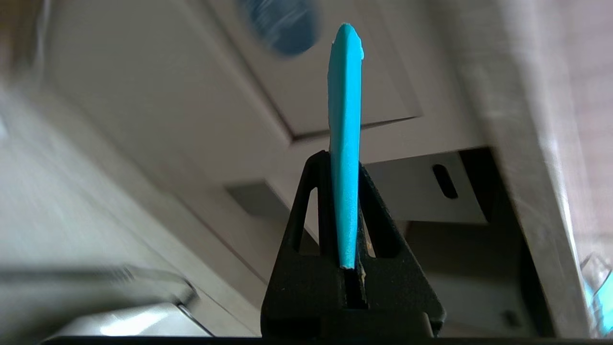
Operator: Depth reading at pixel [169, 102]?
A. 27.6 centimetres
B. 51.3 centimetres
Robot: B. 51.3 centimetres
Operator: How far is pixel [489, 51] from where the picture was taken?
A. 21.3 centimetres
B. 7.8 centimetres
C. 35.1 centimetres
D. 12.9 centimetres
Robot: A. 21.3 centimetres
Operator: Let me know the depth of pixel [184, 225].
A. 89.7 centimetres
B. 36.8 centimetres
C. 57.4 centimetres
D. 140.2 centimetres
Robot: A. 89.7 centimetres
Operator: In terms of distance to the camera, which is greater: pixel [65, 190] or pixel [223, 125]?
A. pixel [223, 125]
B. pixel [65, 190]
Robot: B. pixel [65, 190]
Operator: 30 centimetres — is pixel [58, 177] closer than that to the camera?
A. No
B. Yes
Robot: A. No
